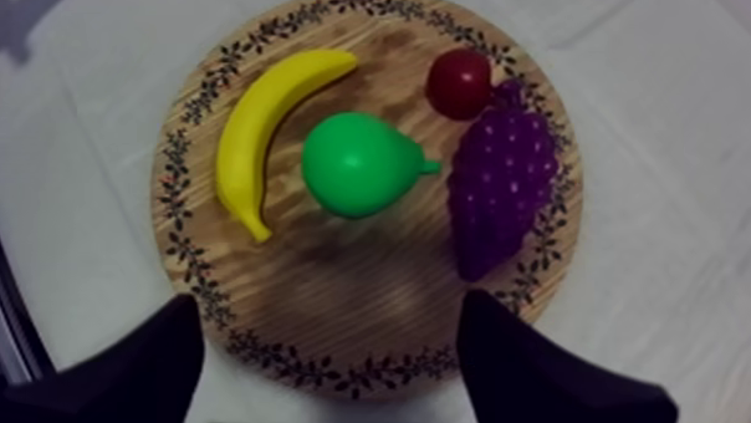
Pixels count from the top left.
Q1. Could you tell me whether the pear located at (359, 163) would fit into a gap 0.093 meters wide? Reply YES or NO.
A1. YES

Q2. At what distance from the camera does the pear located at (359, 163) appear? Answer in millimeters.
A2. Approximately 277 millimeters.

